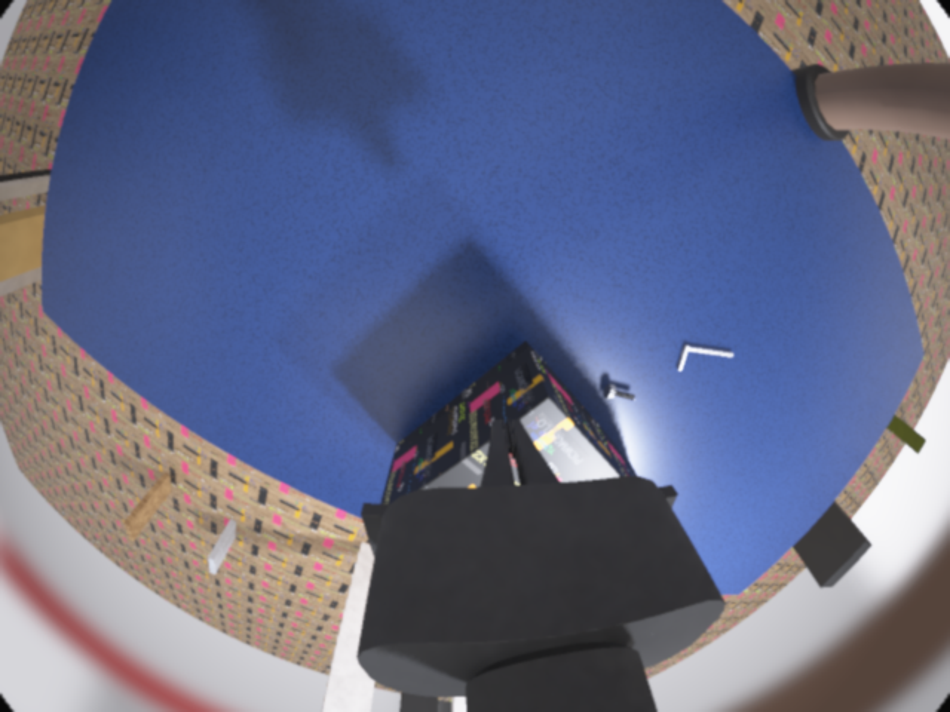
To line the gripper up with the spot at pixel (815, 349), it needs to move 16.4 inches to the right.
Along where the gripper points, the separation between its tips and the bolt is 5.0 inches.
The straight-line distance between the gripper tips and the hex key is 9.8 inches.
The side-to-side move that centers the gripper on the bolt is 4.8 inches to the right.
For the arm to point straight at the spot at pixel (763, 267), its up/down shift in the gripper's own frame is 2.8 inches up.
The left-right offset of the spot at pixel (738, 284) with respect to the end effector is 9.7 inches to the right.
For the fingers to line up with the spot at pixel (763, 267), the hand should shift 11.0 inches to the right.
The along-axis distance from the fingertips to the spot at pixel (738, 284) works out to 5.3 inches.
